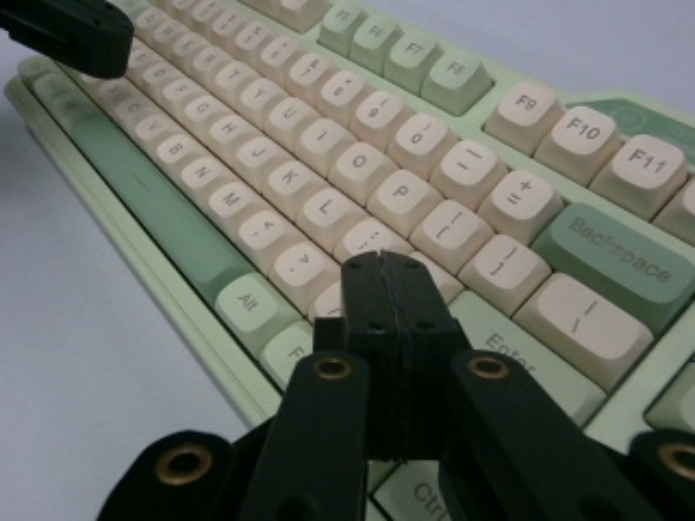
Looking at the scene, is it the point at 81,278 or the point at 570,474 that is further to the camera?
the point at 81,278

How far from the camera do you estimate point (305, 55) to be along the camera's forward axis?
182mm

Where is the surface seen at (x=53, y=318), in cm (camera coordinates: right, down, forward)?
(-11.5, 2.2, 18.1)

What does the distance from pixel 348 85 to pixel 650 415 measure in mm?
134

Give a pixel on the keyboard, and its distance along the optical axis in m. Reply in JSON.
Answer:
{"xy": [444, 98], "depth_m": 0.160}

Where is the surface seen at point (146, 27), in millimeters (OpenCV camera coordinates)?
(-97, -113, 225)

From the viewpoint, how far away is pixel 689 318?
0.114m

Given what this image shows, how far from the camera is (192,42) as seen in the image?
0.210 m

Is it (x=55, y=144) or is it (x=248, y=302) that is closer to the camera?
(x=248, y=302)

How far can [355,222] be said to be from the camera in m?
0.143

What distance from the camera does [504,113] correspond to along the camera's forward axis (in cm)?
14.6

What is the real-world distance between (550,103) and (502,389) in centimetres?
11.0

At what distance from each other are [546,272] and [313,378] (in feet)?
0.268

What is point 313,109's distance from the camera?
0.566 feet

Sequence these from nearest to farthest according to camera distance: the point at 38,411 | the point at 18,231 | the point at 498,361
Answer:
the point at 498,361, the point at 38,411, the point at 18,231

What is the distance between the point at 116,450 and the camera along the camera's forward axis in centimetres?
14.8

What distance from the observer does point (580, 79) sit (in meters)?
0.198

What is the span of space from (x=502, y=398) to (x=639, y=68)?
19.5 cm
